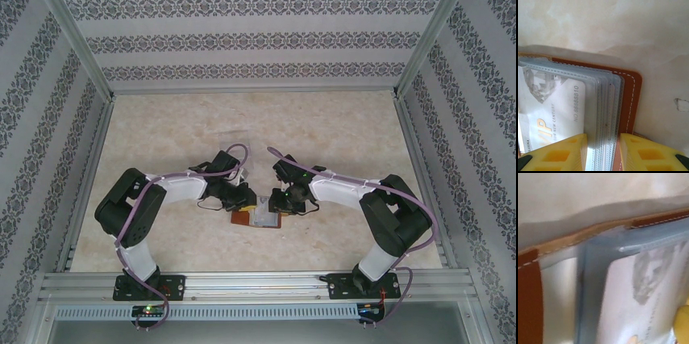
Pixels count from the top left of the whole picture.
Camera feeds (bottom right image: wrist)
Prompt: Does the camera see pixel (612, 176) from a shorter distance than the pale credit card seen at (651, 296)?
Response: yep

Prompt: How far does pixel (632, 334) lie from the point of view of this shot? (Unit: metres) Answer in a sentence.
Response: That's 0.112 m.

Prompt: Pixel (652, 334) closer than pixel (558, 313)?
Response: nope

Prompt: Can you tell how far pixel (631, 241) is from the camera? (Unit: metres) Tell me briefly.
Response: About 0.092 m from the camera.

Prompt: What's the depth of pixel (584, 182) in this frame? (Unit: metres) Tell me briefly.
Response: 0.085 m from the camera.

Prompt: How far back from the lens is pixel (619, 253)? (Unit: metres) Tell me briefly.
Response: 0.088 m or so.

